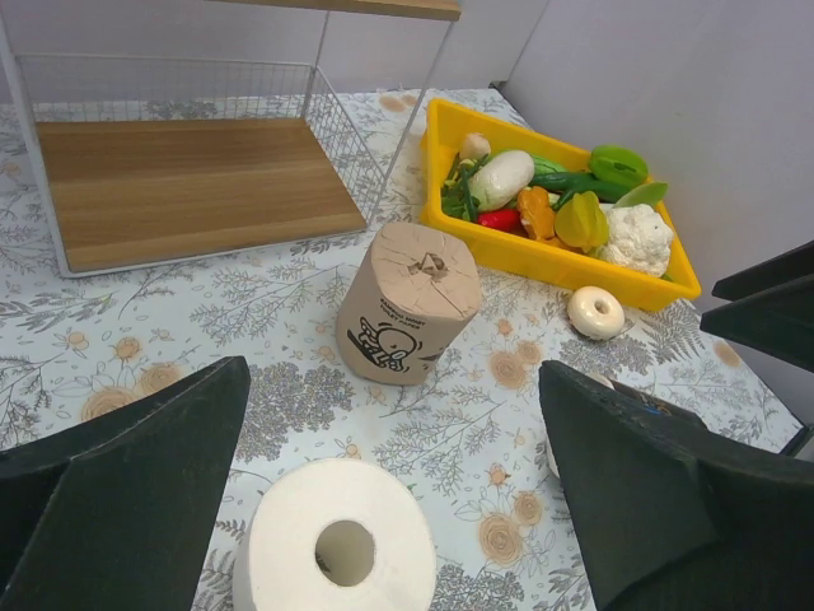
As pictured, are the gripper fingers to the right or the left of the white roll at (337,540)? -> right
If the tan-wrapped roll at (413,295) were slid to the white roll at (337,540), which way would it move in the image, down or up? -> down
From the tan-wrapped roll at (413,295), is the gripper toward the left or right edge of the image? -> left
Would the gripper fingertips overshoot the tan-wrapped roll at (413,295) given a forward move of 3.3 inches? -> no
